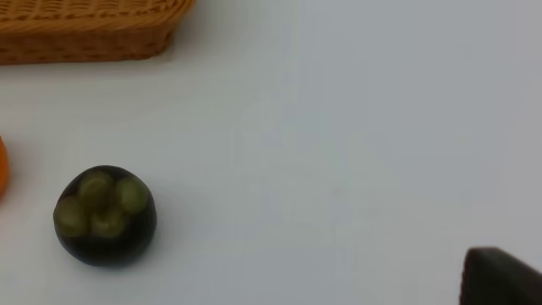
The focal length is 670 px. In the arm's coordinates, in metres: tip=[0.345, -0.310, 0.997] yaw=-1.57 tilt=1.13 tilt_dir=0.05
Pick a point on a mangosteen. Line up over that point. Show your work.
Mangosteen: at (105, 216)
Going straight down, the gripper lands: below the image
Gap right in the image ≈ -0.063 m
Gap up in the image ≈ 0.156 m
Image right, in the arm's axes = (cos(yaw), sin(yaw)) = (cos(-1.57), sin(-1.57)) = (0.001, -1.000)
Image up, in the arm's axes = (-sin(yaw), cos(yaw)) = (1.000, 0.001)
Move = gap right · image right + gap up · image up = -0.063 · (0.001, -1.000) + 0.156 · (1.000, 0.001) = (0.156, 0.063) m
New position = tip + move = (0.345, -0.310) + (0.156, 0.063) = (0.501, -0.247) m
Distance to move = √(0.156² + 0.063²) = 0.168 m
Lined up before moving (within 0.02 m)? 0.168 ≥ 0.02, so no
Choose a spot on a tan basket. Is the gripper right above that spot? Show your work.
Tan basket: at (24, 39)
Going straight down, the gripper lands: below the image
Gap right in the image ≈ -0.134 m
Gap up in the image ≈ 0.317 m
Image right, in the arm's axes = (cos(yaw), sin(yaw)) = (cos(-1.57), sin(-1.57)) = (0.001, -1.000)
Image up, in the arm's axes = (-sin(yaw), cos(yaw)) = (1.000, 0.001)
Move = gap right · image right + gap up · image up = -0.134 · (0.001, -1.000) + 0.317 · (1.000, 0.001) = (0.317, 0.134) m
New position = tip + move = (0.345, -0.310) + (0.317, 0.134) = (0.662, -0.176) m
Distance to move = √(0.317² + 0.134²) = 0.344 m
Lined up (within 0.02 m)? 0.344 ≥ 0.02, so no
